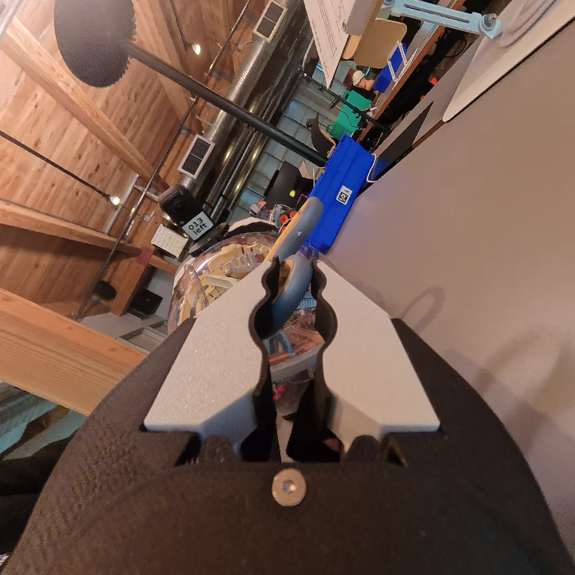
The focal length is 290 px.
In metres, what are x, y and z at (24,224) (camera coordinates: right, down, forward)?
(-2.456, -0.589, 2.748)

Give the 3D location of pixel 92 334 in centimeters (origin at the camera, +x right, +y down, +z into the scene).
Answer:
(-64.2, 15.5, 96.1)

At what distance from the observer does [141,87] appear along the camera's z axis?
12.808 ft

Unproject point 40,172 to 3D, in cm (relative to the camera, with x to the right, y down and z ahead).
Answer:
(-261.6, -121.3, 311.7)

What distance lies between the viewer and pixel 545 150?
187mm

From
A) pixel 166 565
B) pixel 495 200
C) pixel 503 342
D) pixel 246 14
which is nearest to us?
pixel 166 565

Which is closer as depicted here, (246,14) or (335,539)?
(335,539)

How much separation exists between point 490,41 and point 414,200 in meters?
0.23

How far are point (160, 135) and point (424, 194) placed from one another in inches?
220.50

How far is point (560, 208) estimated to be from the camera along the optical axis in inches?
6.12

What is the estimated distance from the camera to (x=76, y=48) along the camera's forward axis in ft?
3.63

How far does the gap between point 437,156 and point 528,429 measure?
343 mm

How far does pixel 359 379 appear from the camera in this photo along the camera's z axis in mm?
73

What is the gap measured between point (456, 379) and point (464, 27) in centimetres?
48.3

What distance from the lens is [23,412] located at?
3251 millimetres

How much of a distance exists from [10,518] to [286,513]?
405 mm

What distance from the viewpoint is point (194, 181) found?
496.6 cm

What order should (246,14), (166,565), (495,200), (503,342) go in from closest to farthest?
(166,565) < (503,342) < (495,200) < (246,14)

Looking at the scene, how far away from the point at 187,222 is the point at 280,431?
331 mm

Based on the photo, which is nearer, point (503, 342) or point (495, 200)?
point (503, 342)

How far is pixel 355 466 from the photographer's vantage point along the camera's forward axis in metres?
0.05

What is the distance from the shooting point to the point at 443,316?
20.3 centimetres
